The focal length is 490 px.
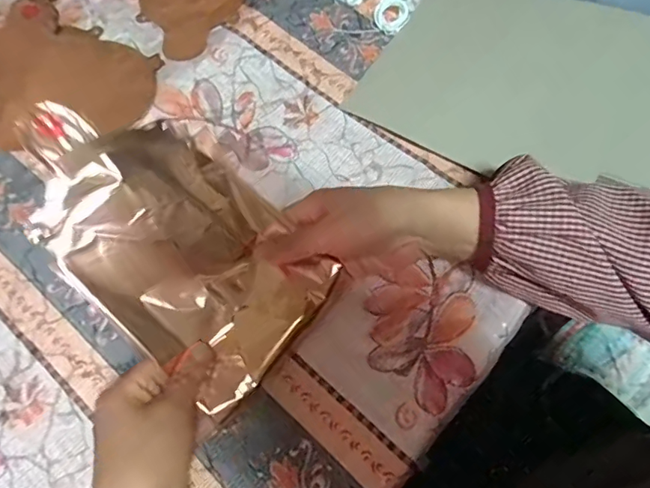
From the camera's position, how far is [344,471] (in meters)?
0.328

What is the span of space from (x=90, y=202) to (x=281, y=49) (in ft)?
0.781

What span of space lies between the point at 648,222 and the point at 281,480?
0.944 feet

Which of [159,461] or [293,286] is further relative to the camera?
[293,286]

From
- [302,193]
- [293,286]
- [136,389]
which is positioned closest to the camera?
[136,389]

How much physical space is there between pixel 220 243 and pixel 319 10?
0.870 ft

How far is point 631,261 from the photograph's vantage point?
0.281 meters

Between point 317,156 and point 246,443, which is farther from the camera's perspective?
point 317,156

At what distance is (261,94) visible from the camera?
1.520 feet

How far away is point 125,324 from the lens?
336mm

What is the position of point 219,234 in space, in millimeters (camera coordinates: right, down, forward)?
(-73, -7, 364)

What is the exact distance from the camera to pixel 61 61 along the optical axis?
1.666 feet

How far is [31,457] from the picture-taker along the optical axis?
0.369 metres

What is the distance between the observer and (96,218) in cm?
33.3

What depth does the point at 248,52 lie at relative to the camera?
1.560 ft

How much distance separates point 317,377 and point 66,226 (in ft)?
0.619

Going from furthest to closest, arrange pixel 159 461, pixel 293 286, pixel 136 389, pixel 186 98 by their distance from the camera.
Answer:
pixel 186 98, pixel 293 286, pixel 136 389, pixel 159 461

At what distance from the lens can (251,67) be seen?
471mm

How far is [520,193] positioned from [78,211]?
10.95 inches

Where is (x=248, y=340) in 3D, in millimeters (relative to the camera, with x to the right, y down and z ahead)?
(-52, 69, 361)

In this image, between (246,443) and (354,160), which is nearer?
(246,443)

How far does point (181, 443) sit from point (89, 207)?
6.15 inches

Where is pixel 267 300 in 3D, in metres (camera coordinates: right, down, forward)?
(-0.040, 0.041, 0.367)
